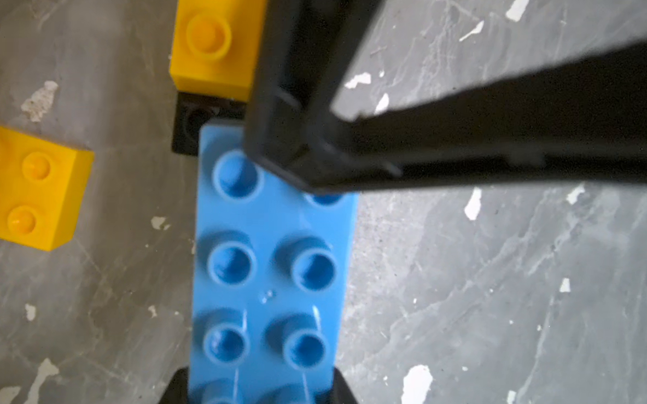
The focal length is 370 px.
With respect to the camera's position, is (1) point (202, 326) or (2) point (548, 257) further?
(2) point (548, 257)

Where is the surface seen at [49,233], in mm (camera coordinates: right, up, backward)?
(-85, -10, -100)

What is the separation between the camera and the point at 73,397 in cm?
12.3

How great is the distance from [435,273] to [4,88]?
17.7cm

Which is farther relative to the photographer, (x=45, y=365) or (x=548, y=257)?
(x=548, y=257)

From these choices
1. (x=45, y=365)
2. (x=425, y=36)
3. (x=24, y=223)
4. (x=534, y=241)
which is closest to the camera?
(x=24, y=223)

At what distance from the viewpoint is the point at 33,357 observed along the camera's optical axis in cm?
11.8

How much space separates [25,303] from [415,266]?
5.91 inches

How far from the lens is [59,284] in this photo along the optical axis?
0.389ft

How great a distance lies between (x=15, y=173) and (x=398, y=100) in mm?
138

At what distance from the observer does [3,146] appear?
93 mm

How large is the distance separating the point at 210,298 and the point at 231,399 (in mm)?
20

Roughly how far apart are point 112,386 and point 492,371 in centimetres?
15.4

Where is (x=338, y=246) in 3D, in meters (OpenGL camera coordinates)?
(0.002, -0.008, -0.078)

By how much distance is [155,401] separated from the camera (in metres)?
0.133

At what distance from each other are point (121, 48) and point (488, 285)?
17.0 centimetres

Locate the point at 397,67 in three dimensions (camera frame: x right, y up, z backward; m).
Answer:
(0.027, 0.050, -0.151)

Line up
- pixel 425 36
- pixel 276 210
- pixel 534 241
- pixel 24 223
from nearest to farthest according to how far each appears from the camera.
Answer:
pixel 276 210
pixel 24 223
pixel 425 36
pixel 534 241

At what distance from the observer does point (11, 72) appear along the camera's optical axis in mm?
107

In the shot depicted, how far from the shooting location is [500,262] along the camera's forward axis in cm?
17.2

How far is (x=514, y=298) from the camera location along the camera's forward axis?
17.5cm

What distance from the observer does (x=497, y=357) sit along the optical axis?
0.175m

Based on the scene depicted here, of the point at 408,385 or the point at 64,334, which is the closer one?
the point at 64,334
